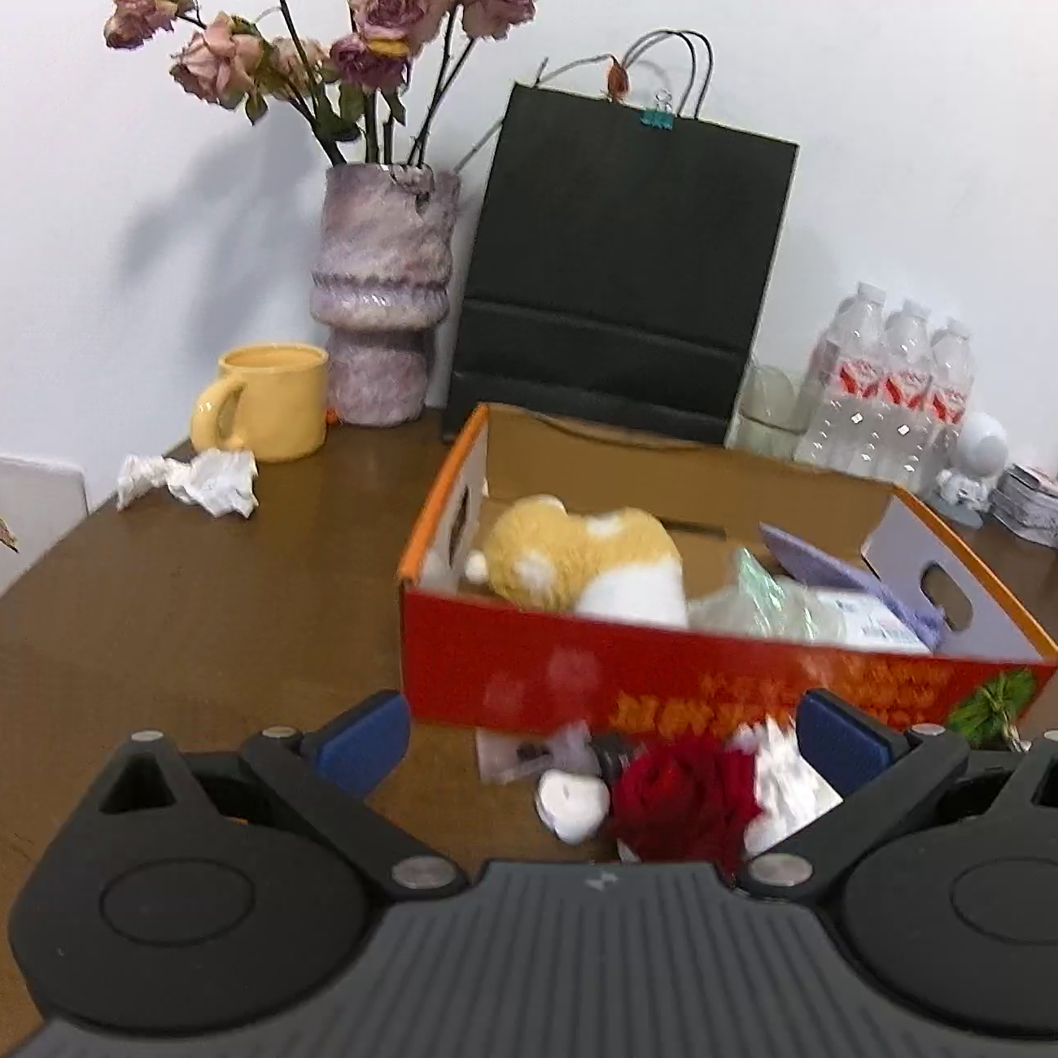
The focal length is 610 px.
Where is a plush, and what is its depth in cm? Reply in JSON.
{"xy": [614, 567], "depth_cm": 29.2}
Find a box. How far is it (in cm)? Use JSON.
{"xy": [487, 662], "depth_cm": 22.6}
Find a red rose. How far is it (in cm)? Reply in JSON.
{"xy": [686, 798], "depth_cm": 18.5}
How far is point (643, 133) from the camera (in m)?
0.426
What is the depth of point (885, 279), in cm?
58.4
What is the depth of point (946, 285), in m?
0.585
